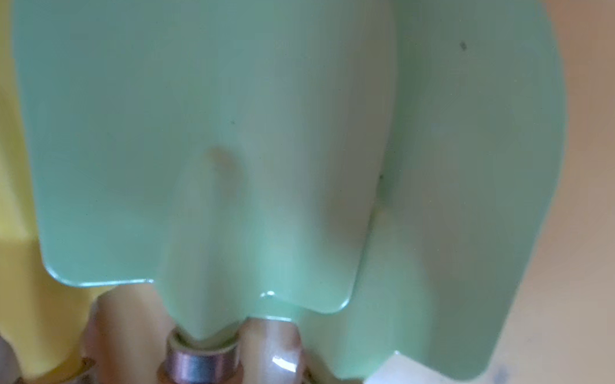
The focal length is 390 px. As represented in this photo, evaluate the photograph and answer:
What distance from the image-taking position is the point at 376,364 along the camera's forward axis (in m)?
0.091

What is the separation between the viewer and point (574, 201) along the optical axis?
0.092 m

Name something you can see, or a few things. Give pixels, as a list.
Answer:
- outermost pale green shovel [472,133]

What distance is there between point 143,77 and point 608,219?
111 mm

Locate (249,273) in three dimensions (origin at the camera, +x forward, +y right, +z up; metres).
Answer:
(0.087, -0.013, -0.017)

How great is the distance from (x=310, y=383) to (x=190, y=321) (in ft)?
0.107

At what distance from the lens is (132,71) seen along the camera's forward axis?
0.079 meters

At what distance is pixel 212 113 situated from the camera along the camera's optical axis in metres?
0.080

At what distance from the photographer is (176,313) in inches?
3.63

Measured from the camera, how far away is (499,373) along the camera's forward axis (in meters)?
0.105

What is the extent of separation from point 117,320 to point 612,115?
0.137 meters

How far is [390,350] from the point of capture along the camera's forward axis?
9.1cm

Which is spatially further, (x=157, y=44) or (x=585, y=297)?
(x=585, y=297)

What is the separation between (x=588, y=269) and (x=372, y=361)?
0.200ft

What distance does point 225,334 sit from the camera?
0.093 m

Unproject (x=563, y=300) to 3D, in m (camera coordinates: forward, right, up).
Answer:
(0.098, 0.069, -0.027)
